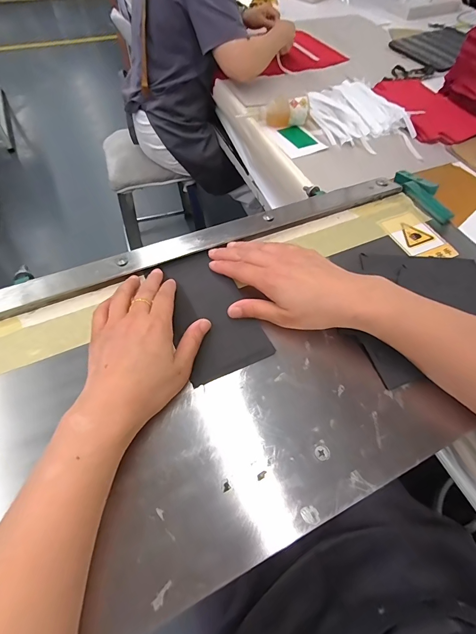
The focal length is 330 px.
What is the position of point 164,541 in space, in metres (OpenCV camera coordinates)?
(-0.053, 0.162, 0.236)

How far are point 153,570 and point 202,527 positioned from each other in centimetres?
4.0

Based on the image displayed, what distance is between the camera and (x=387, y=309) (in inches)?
10.91

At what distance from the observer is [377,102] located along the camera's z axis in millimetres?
814

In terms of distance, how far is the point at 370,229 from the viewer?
421mm

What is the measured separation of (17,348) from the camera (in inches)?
12.18

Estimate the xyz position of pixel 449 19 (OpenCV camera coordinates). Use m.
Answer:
(0.770, -1.083, 1.196)

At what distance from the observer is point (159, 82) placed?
2.903 ft

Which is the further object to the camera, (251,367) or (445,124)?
(445,124)

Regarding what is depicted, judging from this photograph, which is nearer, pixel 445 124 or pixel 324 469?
pixel 324 469

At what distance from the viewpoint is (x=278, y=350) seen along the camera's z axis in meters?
0.318

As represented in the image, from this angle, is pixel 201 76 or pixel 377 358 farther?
pixel 201 76

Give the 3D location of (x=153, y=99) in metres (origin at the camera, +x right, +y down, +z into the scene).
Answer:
(-0.233, -0.603, 0.913)

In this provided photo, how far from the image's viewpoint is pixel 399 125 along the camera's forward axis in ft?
2.563

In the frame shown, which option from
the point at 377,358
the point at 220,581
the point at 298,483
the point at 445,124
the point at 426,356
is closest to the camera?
the point at 220,581

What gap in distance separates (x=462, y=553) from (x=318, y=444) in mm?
312

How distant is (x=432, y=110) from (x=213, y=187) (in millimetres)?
669

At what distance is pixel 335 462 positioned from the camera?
0.889 ft

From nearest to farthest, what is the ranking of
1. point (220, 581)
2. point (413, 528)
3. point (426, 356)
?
1. point (220, 581)
2. point (426, 356)
3. point (413, 528)

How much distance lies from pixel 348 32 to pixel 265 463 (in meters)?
1.455

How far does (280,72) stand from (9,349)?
3.344 feet

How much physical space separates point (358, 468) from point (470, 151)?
2.740 feet

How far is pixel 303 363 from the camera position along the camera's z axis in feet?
1.030
